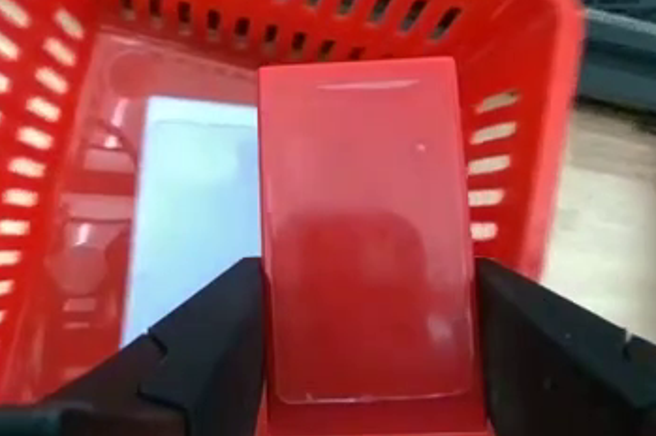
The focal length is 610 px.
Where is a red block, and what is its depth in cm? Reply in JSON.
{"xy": [371, 346], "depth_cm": 9.5}
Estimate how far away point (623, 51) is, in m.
0.170
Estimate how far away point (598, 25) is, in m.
0.169
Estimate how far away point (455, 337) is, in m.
0.095
